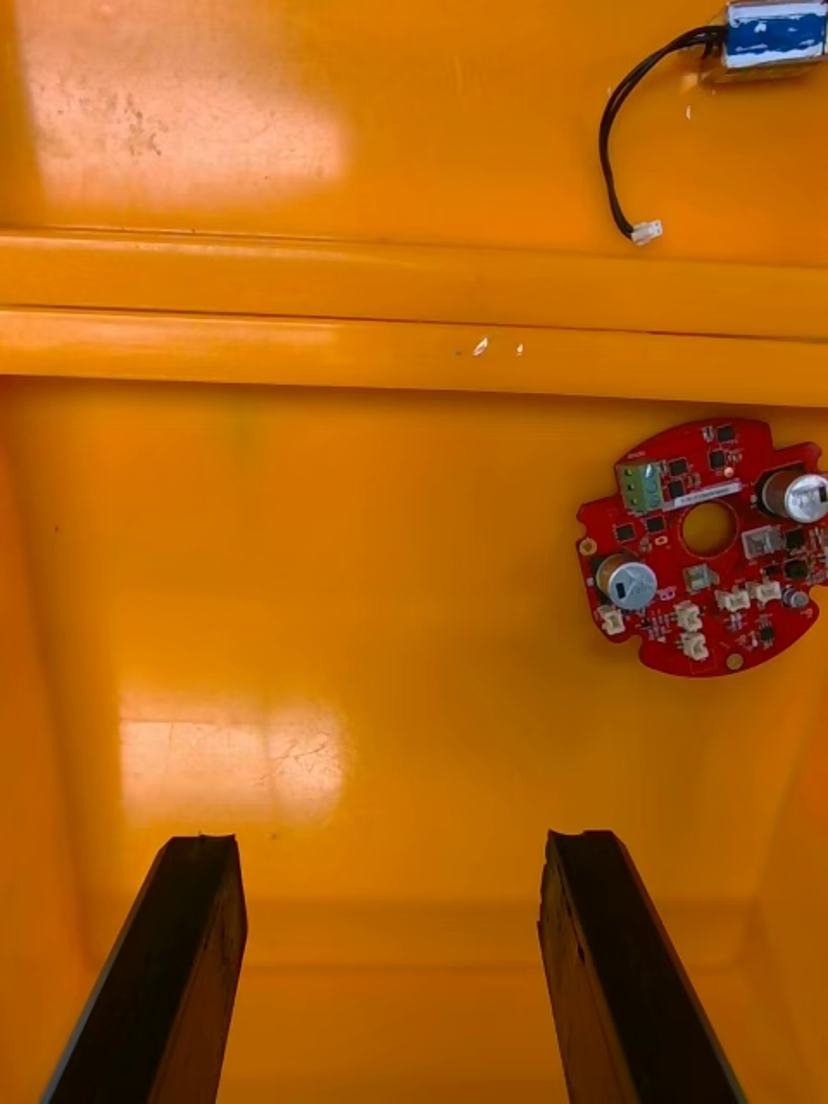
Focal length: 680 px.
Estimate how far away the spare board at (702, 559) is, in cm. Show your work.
Actual span ≈ 9.0 cm
Endpoints: (702, 421), (702, 675)
Span in pixels = 675 - 421 = 254 px
Distance = focal length · actual span / span in pixels = 680 · 9.0 / 254 = 24.1 cm
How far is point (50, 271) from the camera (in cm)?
15.0
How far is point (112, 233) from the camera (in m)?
0.203
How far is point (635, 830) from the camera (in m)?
0.285
